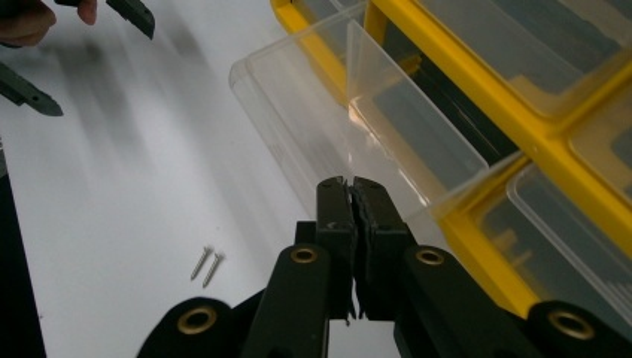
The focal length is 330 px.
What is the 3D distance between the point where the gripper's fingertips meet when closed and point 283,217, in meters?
0.138

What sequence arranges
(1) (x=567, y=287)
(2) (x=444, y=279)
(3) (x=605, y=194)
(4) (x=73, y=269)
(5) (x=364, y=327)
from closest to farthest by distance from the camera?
(2) (x=444, y=279)
(3) (x=605, y=194)
(1) (x=567, y=287)
(5) (x=364, y=327)
(4) (x=73, y=269)

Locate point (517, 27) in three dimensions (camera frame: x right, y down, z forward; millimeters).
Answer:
(77, -57, 122)

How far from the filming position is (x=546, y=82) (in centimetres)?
12.2

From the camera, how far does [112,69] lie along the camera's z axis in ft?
1.027

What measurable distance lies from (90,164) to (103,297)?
0.370 feet

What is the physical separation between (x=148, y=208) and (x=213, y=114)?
96 mm

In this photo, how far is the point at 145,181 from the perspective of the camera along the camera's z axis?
0.262 m

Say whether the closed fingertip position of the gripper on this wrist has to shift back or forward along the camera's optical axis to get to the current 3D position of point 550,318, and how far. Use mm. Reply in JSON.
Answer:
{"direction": "back", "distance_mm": 59}

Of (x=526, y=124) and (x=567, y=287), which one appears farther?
(x=567, y=287)

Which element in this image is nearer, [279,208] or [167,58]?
[279,208]

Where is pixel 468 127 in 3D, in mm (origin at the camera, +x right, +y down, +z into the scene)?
(116, -39, 245)

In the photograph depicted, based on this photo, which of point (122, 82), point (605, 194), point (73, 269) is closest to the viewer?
point (605, 194)

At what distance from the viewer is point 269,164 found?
26.4 centimetres

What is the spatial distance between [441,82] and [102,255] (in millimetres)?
288

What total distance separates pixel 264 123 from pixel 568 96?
0.125 m

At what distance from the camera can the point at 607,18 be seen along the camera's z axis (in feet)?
0.330

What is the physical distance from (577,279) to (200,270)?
0.221m

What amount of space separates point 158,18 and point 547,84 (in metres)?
0.360

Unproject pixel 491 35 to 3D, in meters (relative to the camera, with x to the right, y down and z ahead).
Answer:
(0.072, -0.059, 0.132)

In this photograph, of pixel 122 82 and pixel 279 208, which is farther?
pixel 122 82

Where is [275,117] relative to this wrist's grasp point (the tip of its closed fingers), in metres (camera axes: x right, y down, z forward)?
(-0.028, -0.036, 0.045)

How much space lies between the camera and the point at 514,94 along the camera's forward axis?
13.5cm

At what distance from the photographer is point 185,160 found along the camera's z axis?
26.9 centimetres

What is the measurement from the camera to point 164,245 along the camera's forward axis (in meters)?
0.240

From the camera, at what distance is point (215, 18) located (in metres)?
0.336

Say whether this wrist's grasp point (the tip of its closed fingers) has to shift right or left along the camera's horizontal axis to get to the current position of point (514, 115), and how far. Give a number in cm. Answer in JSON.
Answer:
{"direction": "right", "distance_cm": 7.4}
